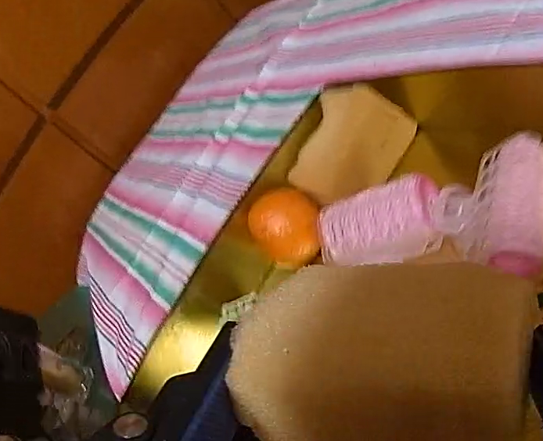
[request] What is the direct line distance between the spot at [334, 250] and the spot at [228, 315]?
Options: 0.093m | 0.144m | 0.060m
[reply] 0.093m
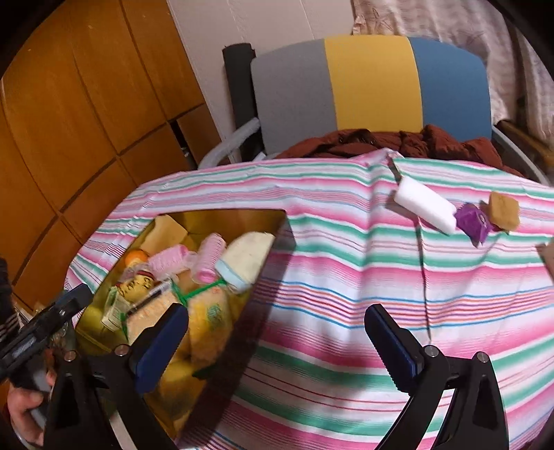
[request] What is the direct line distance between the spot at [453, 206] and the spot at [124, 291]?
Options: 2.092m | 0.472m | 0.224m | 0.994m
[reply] 0.472m
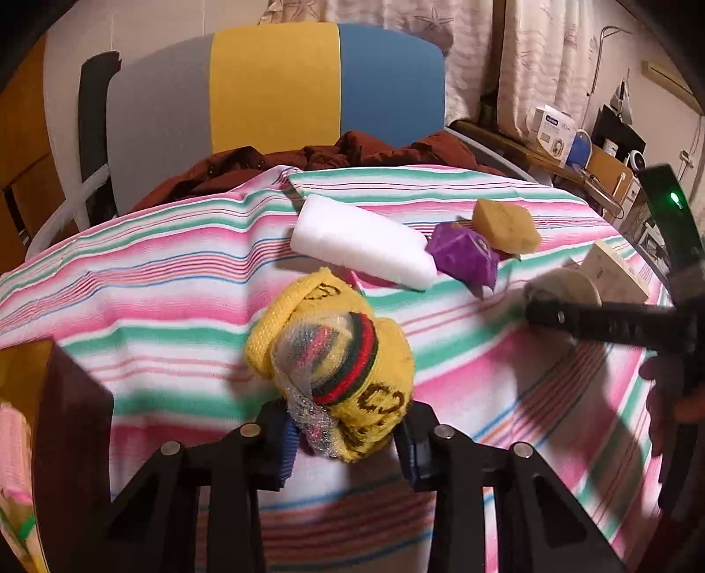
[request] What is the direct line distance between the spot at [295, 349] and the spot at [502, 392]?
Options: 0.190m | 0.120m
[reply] 0.120m
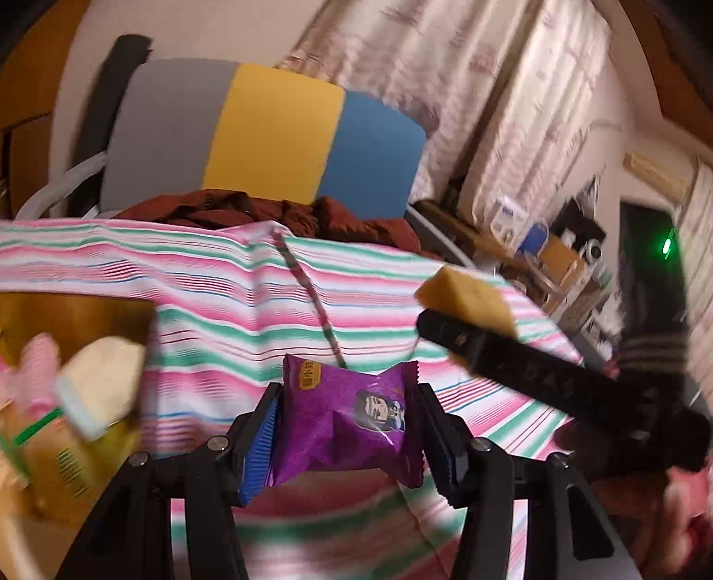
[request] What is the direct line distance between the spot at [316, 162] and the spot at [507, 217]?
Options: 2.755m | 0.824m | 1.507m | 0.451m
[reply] 0.824m
